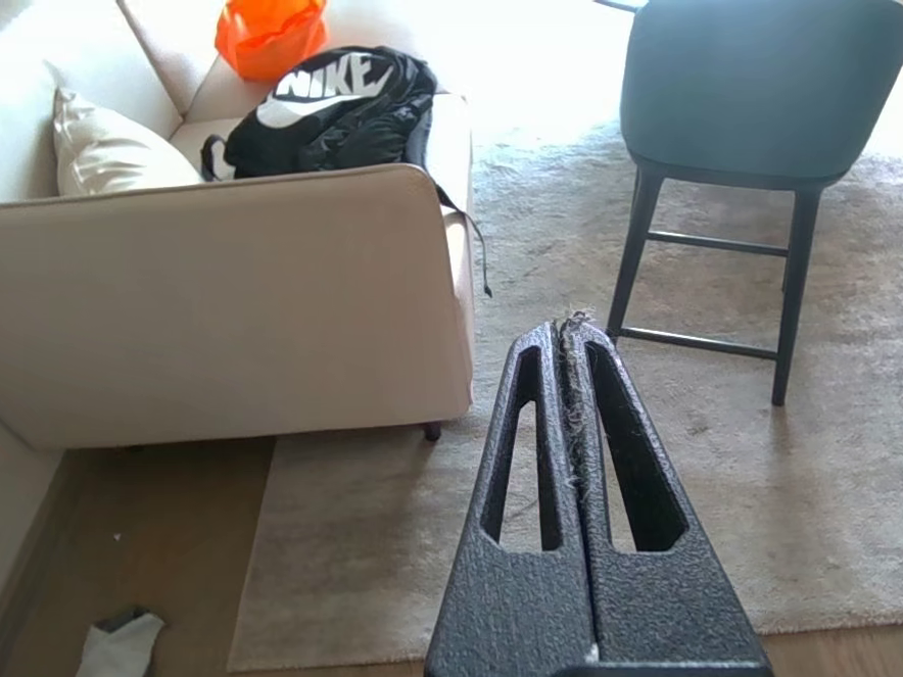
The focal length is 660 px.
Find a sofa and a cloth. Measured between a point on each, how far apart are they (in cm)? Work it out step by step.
Sofa: at (158, 297), depth ≈ 97.4 cm
Cloth: at (119, 655), depth ≈ 109.5 cm
Gap across the image ≈ 59.6 cm
Depth gap = 109.5 - 97.4 = 12.1 cm
Distance = sqrt(gap across the image^2 + depth gap^2) = sqrt(59.6^2 + 12.1^2) = 60.8 cm
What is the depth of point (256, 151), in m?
1.233
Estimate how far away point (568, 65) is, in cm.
241.4
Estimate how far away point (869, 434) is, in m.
1.313
